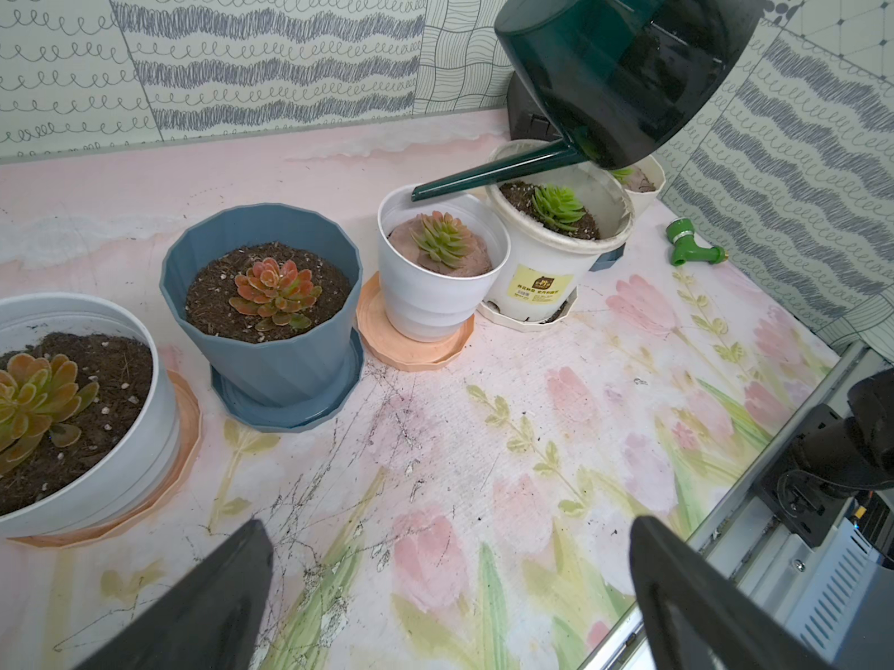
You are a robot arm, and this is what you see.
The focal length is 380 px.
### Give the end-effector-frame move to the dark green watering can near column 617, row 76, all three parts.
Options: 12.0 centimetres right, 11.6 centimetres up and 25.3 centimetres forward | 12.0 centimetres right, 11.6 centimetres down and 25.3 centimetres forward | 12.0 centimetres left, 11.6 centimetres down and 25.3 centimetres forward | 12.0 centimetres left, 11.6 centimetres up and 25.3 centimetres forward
12.0 centimetres right, 11.6 centimetres up and 25.3 centimetres forward

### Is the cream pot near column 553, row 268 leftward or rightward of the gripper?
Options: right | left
right

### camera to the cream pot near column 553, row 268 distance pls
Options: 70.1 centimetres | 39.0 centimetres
39.0 centimetres

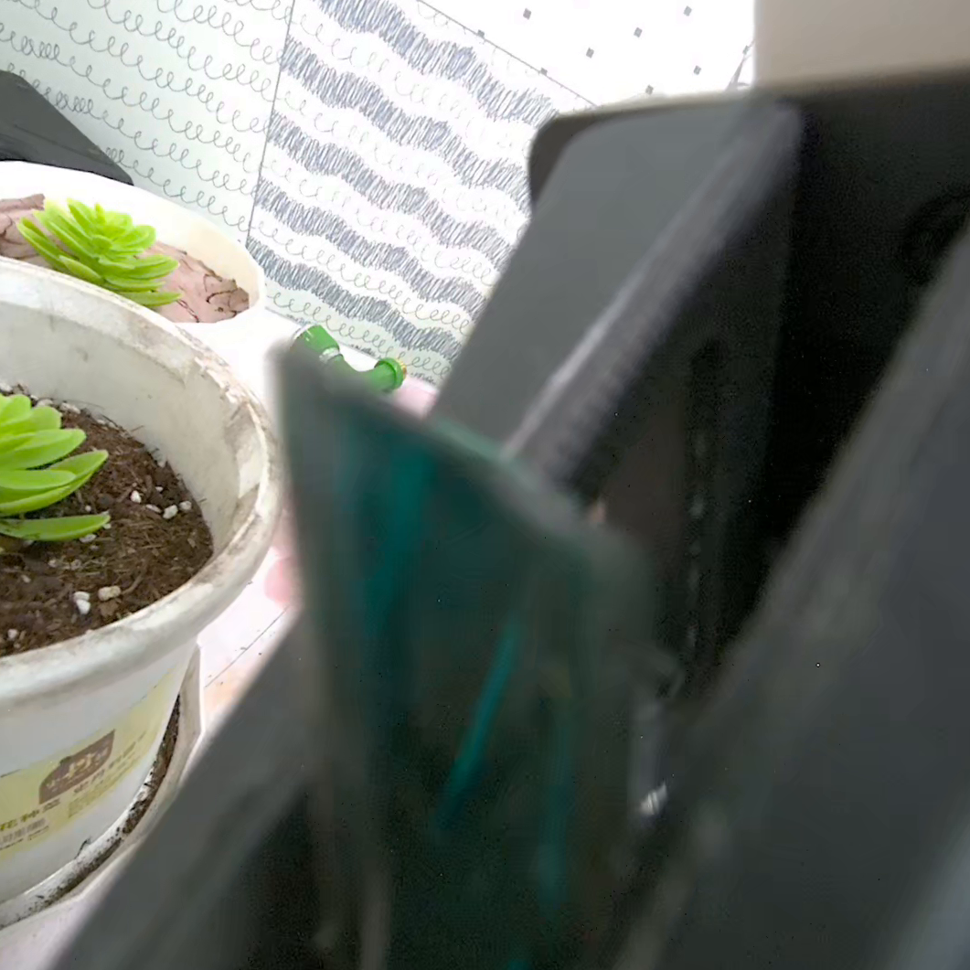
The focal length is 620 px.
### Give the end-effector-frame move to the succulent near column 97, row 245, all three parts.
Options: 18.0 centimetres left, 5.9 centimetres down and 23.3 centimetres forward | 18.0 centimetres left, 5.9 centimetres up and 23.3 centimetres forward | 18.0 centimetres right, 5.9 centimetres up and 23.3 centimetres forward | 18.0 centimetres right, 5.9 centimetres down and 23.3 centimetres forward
18.0 centimetres left, 5.9 centimetres up and 23.3 centimetres forward

